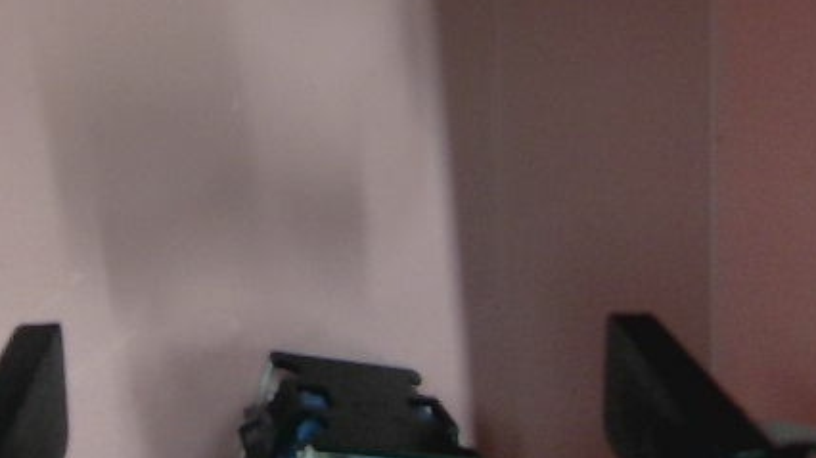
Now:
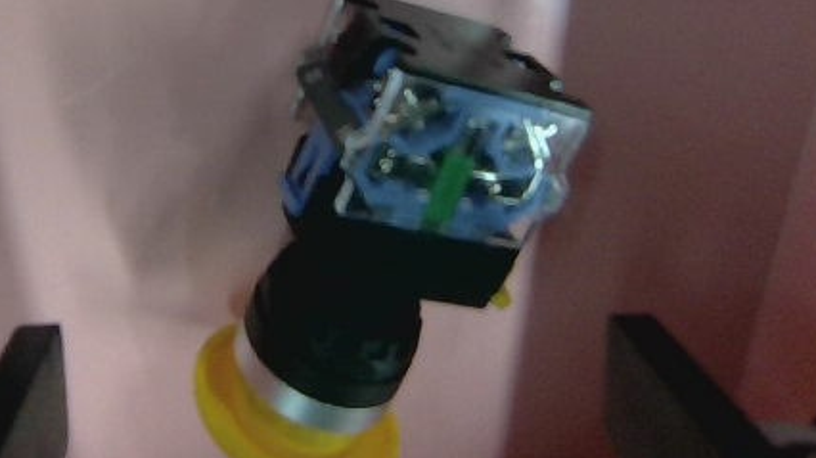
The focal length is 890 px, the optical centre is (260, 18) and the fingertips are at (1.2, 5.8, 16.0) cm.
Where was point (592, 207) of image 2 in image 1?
out of view
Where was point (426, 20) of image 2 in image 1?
[341, 378]
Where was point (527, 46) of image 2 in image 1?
[434, 385]
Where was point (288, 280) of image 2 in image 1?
out of view
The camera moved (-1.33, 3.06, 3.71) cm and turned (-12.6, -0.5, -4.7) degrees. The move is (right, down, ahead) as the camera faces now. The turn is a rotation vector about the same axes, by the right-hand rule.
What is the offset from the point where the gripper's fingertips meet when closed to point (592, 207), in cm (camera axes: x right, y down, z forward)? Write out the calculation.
In image 1: out of view, so can't triangulate
Depth ≈ 17.7 cm
Right of the camera = (x - centre x) × depth / focal length = (592 - 260) × 17.7 / 890 = 6.6 cm
Down from the camera = (y - centre y) × depth / focal length = (207 - 18) × 17.7 / 890 = 3.8 cm
From the fingertips = (right, down, depth) - fingertips = (6.6, 3.8, 17.7) - (1.2, 5.8, 16.0) = (5.4, -2.0, 1.7) cm
If I closed now, would that point be between the fingertips? no
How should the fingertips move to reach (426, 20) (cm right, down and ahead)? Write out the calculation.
In image 1: (341, 378)
Lens distortion: small
Without the rotation = (341, 378) rotated by (12.6, 0.5, 4.7) degrees = (323, 171)
Disparity in y = 171 - 20 = 151 px
Pixels from centre = 171 - 18 = 153 px
Depth = (focal length × move down - pixels from centre × move ahead) / disparity = (890 × 3.06 - 153 × 3.71) / 151 = (2723.4 - 567.63) / 151 = 2155.77 / 151 = 14.3 cm
Right of the camera = (x - centre x) × depth / focal length = (426 - 260) × 14.3 / 890 = 2.7 cm
Down from the camera = (y - centre y) × depth / focal length = (20 - 18) × 14.3 / 890 = 0.0 cm
From the fingertips = (right, down, depth) - fingertips = (2.7, 0.0, 14.3) - (1.2, 5.8, 16.0) = (1.5, -5.8, -1.7) cm
If I closed now, would that point be between the fingertips? no
